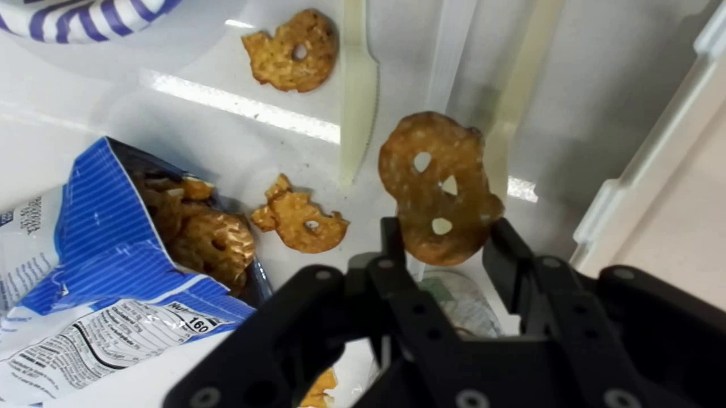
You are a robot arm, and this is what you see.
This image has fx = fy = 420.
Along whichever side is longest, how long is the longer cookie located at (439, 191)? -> about 6 cm
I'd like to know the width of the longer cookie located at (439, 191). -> about 3 cm
